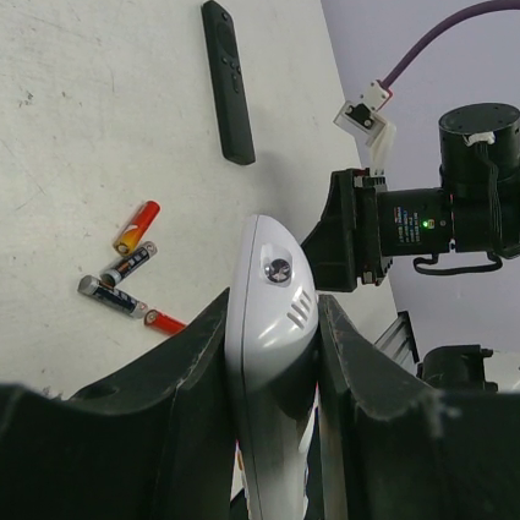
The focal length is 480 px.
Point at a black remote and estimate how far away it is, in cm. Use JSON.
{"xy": [218, 23], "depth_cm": 43.2}
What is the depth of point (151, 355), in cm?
9.4
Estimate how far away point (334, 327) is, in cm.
11.0
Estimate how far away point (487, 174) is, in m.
0.35
